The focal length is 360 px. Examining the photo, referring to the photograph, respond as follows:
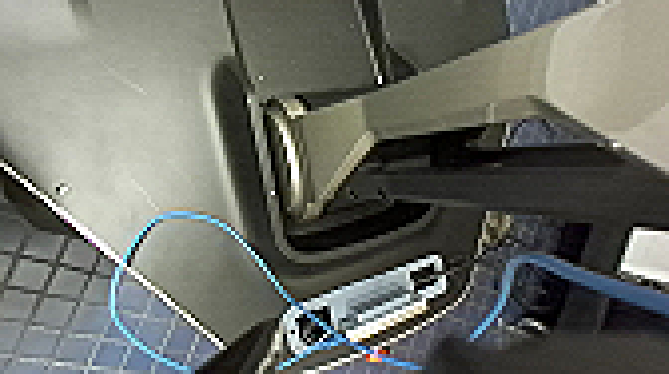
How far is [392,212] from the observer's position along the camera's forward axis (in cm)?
46.7

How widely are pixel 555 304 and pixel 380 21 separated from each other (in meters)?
1.071

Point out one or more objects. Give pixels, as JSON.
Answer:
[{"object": "thin blue cable", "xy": [181, 216]}]

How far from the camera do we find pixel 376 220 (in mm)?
455

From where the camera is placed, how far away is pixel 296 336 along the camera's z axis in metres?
0.392

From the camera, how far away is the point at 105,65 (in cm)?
33.4

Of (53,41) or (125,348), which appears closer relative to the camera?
(53,41)

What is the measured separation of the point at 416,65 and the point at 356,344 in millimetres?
357

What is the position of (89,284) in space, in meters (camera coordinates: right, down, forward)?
(-0.402, 0.148, 0.596)

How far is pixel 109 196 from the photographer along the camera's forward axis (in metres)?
0.329

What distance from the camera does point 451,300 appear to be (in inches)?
18.73

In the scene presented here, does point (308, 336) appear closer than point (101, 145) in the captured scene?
No

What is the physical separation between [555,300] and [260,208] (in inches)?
43.83

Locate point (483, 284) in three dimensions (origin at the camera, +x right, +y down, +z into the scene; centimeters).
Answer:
(44.1, 25.1, 101.6)

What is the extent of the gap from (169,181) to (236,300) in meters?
0.140

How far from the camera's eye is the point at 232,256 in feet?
1.217

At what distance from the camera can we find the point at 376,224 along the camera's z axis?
44.0 cm

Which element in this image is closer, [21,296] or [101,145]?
[101,145]
